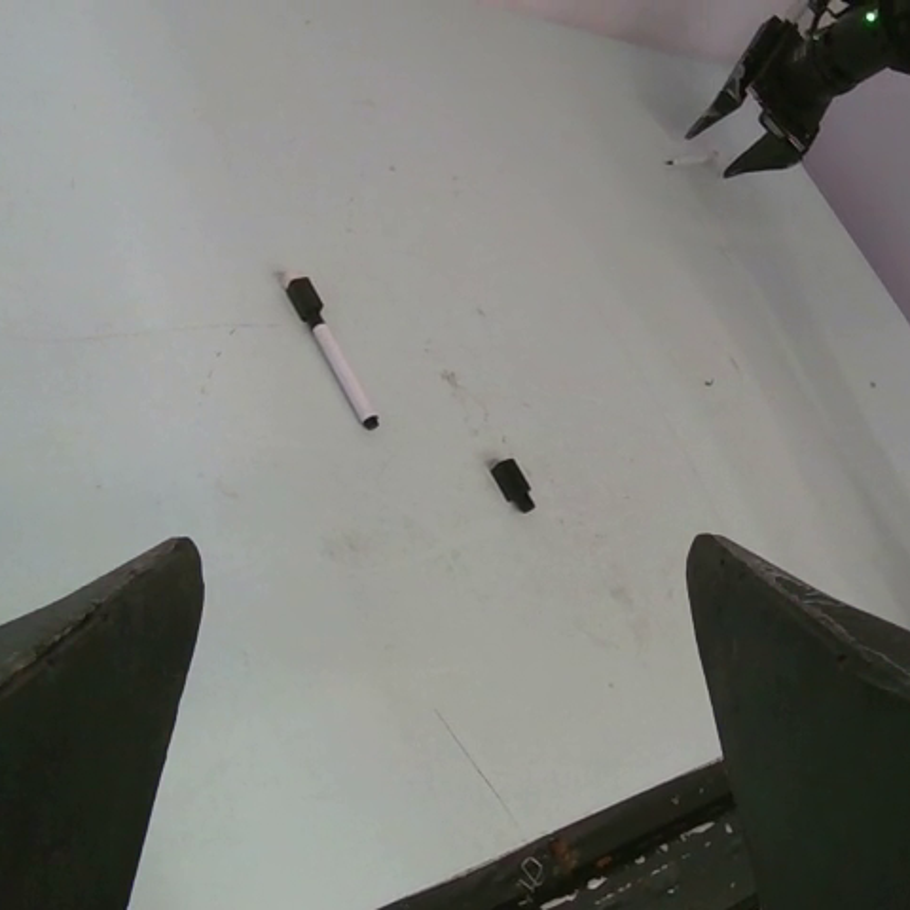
Compute the lateral displacement of the white pen near (300, 289) from the center of the fingertips. In cm, please. Leave out the unit. Positive means right.
-9.1
how far do I still have to push forward to be even with the white pen near (300, 289)
In cm, please. Leave out the unit.
30.8
